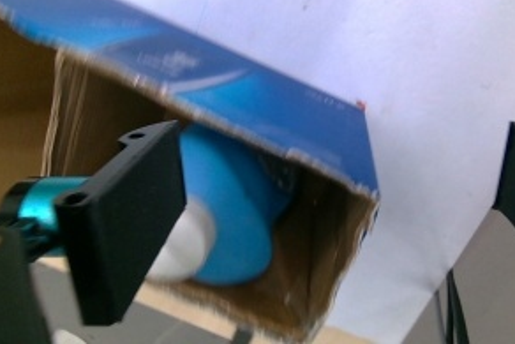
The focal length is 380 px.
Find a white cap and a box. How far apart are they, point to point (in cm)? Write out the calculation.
White cap: pixel (184, 254), depth ≈ 15.7 cm
Box: pixel (64, 67), depth ≈ 16.3 cm
Offset in the image plane ≈ 9.5 cm
Depth offset = 16.3 − 15.7 = 0.6 cm
Distance = √(offset in the image plane² + depth offset²) = √(9.5² + 0.6²) = 9.5 cm
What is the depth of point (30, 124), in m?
0.278
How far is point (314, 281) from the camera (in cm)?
21.5
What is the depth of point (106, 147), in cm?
22.9
